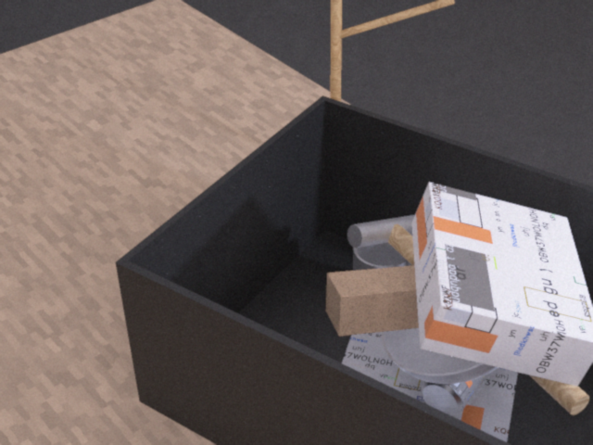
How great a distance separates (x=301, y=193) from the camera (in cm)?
133.1

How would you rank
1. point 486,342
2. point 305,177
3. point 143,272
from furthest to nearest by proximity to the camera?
point 305,177 → point 143,272 → point 486,342

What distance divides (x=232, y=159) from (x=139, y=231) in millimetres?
217

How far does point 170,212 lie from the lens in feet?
4.835

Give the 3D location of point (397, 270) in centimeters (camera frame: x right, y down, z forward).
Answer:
(11.2, 5.3, 110.6)

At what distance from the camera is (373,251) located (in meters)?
1.298

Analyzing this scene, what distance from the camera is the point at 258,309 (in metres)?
1.304

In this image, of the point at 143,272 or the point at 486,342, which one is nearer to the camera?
the point at 486,342

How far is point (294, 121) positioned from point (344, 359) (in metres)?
0.304

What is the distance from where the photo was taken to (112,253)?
4.602ft

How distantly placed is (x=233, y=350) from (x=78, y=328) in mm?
352

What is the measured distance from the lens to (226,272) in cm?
123.6

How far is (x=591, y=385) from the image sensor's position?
119.1 centimetres

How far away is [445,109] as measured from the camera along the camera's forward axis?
284.1cm

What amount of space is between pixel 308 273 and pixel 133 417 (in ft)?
1.062

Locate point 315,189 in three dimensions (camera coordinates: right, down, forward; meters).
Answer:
(0.026, -0.045, 1.362)

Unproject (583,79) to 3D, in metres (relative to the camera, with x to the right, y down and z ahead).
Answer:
(0.854, -0.426, 2.960)

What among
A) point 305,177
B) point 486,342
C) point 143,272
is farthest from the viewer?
point 305,177

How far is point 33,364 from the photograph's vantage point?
4.059 feet

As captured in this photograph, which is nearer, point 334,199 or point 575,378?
point 575,378

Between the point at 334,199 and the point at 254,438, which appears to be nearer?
the point at 254,438

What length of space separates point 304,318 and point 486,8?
229.3 cm

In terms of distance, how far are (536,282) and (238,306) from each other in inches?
16.97
